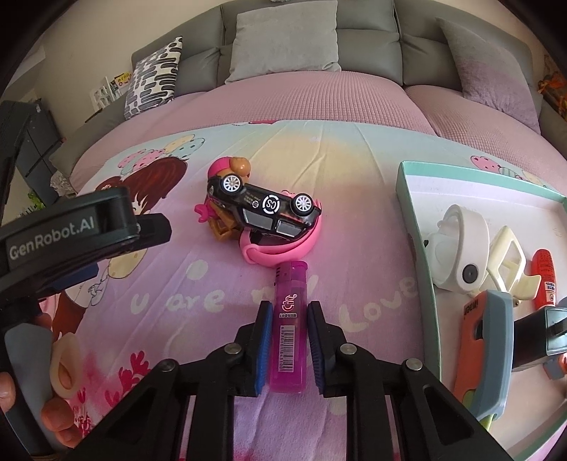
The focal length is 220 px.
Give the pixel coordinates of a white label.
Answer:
(549,288)

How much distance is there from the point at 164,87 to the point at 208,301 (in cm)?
106.1

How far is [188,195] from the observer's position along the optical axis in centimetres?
20.4

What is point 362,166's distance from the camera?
19.1 centimetres

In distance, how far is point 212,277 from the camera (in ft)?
0.49

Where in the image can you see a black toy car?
(264, 209)

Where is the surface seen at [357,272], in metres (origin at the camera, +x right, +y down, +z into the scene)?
(0.045, 0.014, 0.134)

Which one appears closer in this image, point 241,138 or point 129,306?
point 129,306

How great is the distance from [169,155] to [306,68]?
550mm

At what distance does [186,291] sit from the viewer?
5.75 inches

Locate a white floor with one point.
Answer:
(509,214)

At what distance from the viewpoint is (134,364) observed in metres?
0.11

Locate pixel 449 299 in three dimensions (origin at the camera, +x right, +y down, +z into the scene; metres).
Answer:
(0.102, 0.031, 0.107)

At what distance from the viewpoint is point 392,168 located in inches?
7.23

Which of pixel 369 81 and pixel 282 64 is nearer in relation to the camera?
pixel 369 81

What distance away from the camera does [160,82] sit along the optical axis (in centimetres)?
63.9

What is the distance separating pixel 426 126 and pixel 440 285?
1.163 ft

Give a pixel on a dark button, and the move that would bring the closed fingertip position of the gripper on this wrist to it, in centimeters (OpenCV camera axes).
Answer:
(470,273), offset (8.8, -2.5, -5.1)

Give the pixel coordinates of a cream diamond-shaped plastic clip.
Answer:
(509, 259)

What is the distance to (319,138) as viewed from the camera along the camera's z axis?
230mm

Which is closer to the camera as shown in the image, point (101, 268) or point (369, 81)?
point (101, 268)

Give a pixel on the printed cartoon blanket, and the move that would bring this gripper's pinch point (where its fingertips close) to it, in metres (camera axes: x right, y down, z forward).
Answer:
[354,199], offset (0.054, -0.078, 0.039)

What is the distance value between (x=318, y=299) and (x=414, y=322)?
62 millimetres
